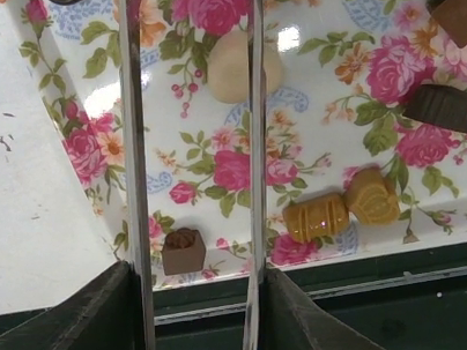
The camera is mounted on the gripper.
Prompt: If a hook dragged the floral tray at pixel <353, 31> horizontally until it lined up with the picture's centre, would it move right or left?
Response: left

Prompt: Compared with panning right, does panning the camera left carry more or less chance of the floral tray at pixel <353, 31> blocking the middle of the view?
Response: less

